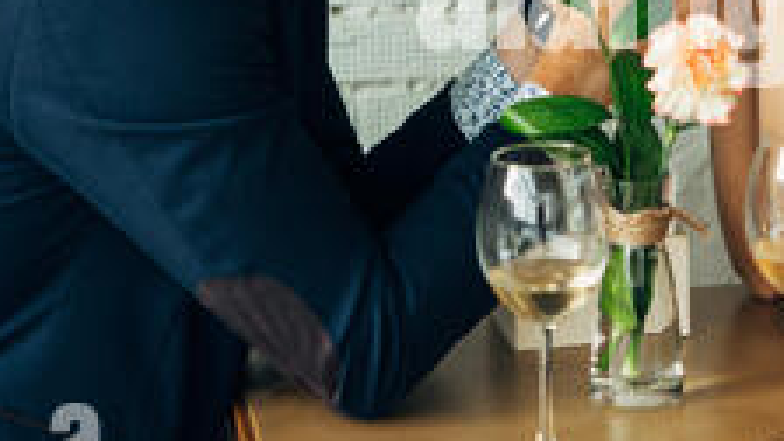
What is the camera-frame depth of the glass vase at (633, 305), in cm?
114.0
